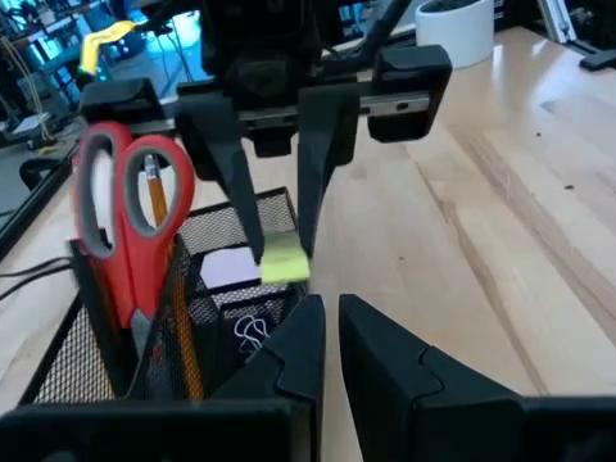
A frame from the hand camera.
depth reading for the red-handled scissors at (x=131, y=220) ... 19.0 cm.
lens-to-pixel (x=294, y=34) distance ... 20.6 cm.
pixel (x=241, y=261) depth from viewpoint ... 32.0 cm.
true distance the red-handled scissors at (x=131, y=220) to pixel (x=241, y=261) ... 13.7 cm.
